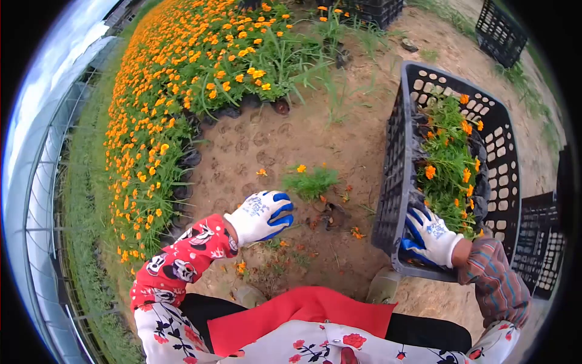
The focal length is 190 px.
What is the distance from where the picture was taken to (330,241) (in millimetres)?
547

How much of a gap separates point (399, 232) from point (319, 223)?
0.32 metres

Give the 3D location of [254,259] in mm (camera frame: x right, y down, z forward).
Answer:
(-119, 235, 621)

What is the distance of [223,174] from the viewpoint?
701 mm

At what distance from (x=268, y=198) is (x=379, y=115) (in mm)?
477

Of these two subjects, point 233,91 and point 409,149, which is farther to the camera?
point 233,91

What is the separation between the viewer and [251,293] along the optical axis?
0.56 m

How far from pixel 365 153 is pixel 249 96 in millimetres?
506

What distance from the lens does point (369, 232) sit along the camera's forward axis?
1.679 feet

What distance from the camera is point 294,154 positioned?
2.018 ft

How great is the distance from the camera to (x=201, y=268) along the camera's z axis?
10.99 inches

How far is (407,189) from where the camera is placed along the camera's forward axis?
259mm

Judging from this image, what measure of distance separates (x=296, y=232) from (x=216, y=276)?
1.302ft

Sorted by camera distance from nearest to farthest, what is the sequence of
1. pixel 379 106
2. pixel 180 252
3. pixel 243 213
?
pixel 180 252 < pixel 243 213 < pixel 379 106

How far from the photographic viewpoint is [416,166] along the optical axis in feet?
1.26

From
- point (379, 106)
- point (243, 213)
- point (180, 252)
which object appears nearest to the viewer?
point (180, 252)

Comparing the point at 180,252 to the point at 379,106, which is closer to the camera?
the point at 180,252

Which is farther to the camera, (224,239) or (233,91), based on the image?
(233,91)

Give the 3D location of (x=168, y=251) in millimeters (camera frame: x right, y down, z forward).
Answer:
(-201, 99, 255)

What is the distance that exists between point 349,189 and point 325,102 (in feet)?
1.05

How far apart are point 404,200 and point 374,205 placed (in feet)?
0.86

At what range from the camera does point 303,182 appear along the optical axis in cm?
48.7

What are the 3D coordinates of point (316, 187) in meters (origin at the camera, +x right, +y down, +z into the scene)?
(0.075, -0.013, 0.480)
